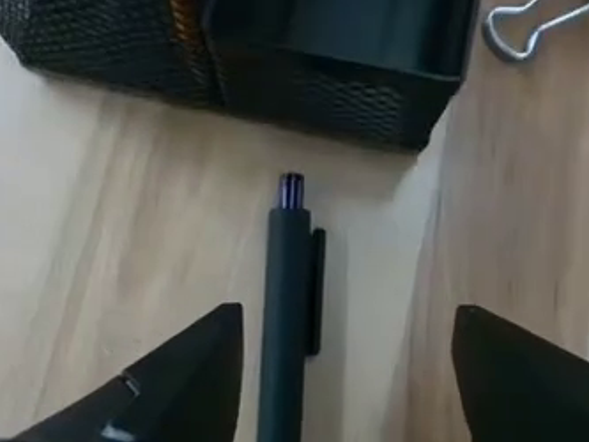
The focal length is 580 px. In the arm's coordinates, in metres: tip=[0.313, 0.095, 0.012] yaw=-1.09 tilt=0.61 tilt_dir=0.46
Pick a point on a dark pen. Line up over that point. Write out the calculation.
Dark pen: pixel (282, 319)
Where the gripper would land: (350, 344)
Error right in the image ≈ -0.016 m
Error up in the image ≈ 0.005 m
Image right, in the arm's axes = (cos(yaw), sin(yaw)) = (cos(-1.09), sin(-1.09)) = (0.462, -0.887)
Image up, in the arm's axes = (-sin(yaw), cos(yaw)) = (0.887, 0.462)
Move = error right × image right + error up × image up = -0.016 × (0.462, -0.887) + 0.005 × (0.887, 0.462) = (-0.003, 0.017) m
New position = tip + move = (0.313, 0.095) + (-0.003, 0.017) = (0.310, 0.112) m
Distance to move = √((-0.003)² + 0.017²) = 0.017 m
Lined up already (within 0.02 m)? 0.017 < 0.02, so yes
